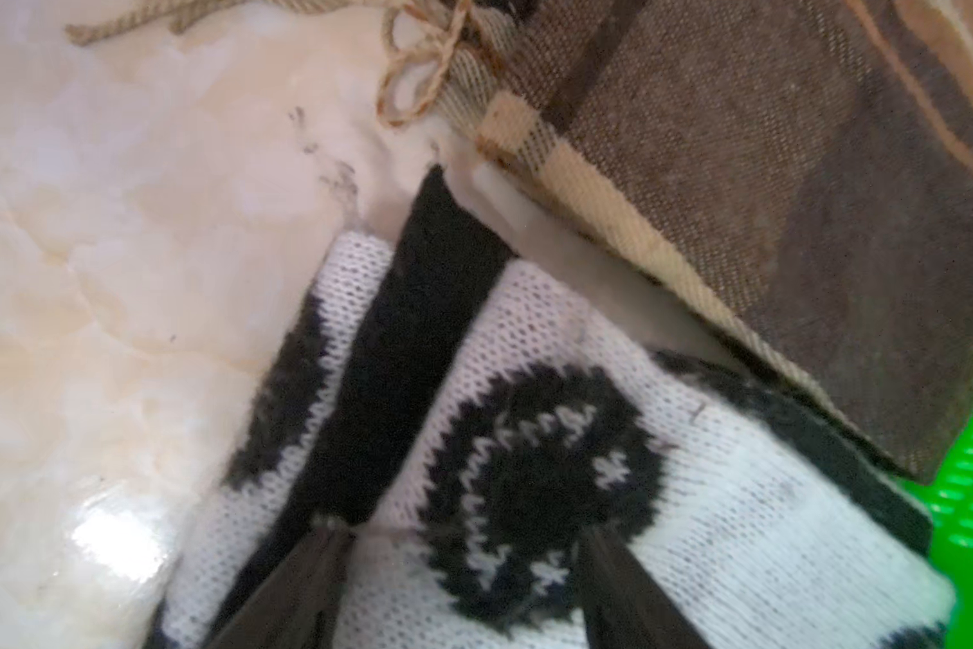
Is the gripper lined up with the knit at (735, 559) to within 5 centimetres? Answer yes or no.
No.
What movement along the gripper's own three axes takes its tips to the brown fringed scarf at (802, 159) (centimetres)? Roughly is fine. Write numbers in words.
Right twelve centimetres; up six centimetres; forward nine centimetres.
